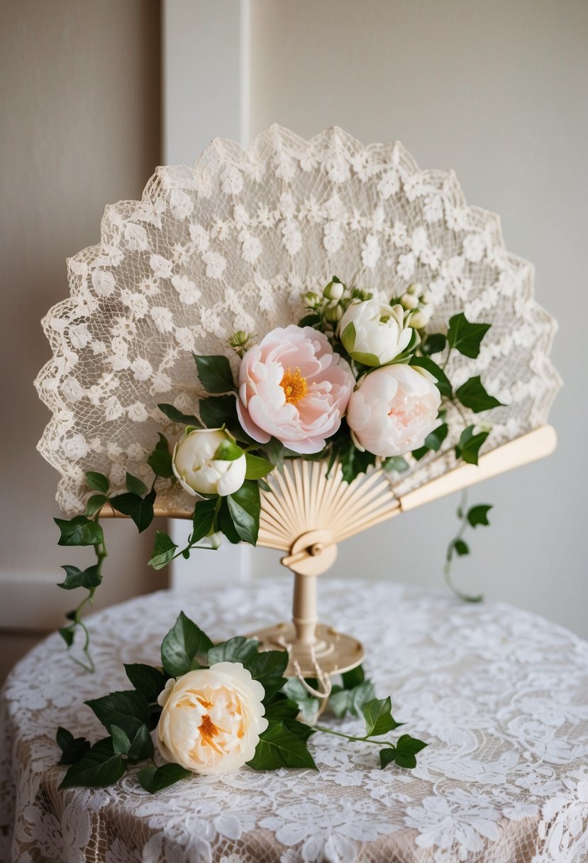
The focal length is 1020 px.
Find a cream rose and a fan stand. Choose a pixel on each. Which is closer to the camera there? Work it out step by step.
Cream rose: pixel (211, 719), depth ~ 63.5 cm
Fan stand: pixel (305, 622), depth ~ 79.2 cm
Comparison: 63.5 < 79.2
Closer to the camera: cream rose
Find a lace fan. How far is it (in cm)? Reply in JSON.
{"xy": [259, 286], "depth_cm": 73.3}
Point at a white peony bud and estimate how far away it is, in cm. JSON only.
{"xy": [374, 332], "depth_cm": 67.5}
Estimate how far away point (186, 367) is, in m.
0.725
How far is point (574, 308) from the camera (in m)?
0.987
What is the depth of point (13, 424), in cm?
97.1
